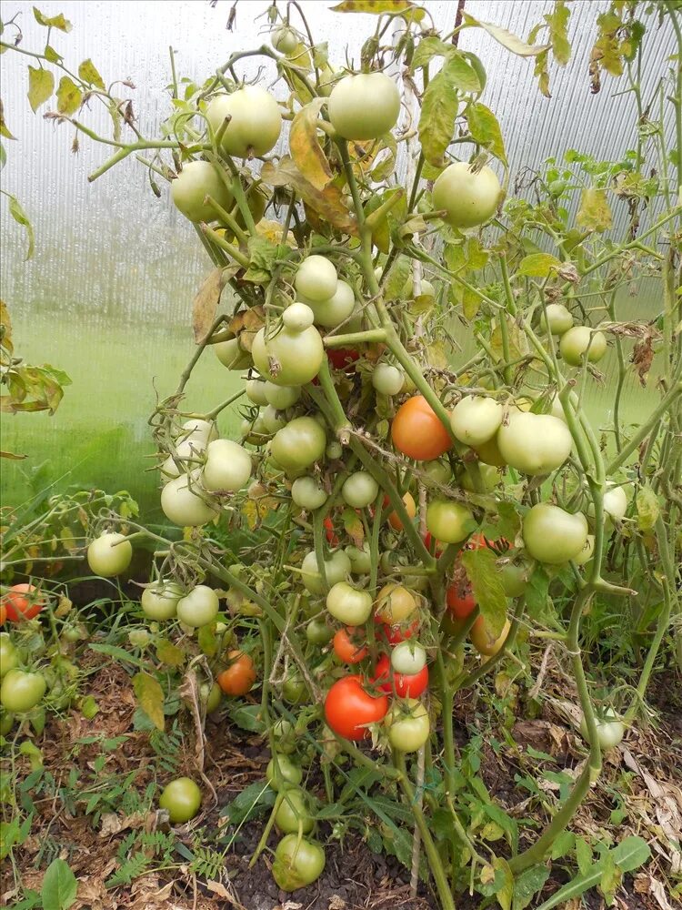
Question: In this image, which is closer: the unripe green tomato at (364, 106) or the ripe red tomato at (419, 430)?
Answer: unripe green tomato

Question: In this image, which is closer: pixel (1, 654) or the green tomato at (534, 442)?
Answer: green tomato at (534, 442)

Question: pixel (364, 106) or pixel (553, 520) nearer to camera
Answer: pixel (364, 106)

Question: Give me the depth of the tomato leaf at (310, 194). Answer in millimeters. Just the number.
Answer: 673

Question: Guess how far pixel (295, 330) is from the lens. Answer in millimeters. Just the number.
Answer: 661

Question: Give an estimate of the distance between pixel (1, 654) and the green tomato at (534, 442). Answer in millimeters. Just the number.
Answer: 787

Question: How far apart, point to point, are pixel (364, 106) and the tomato leaf at (310, 194)? Answer in millimeters. Just the number.
Answer: 83

